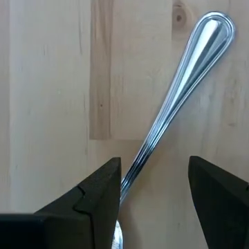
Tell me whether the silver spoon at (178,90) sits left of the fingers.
no
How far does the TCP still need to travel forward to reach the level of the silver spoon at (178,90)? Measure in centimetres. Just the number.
2.5
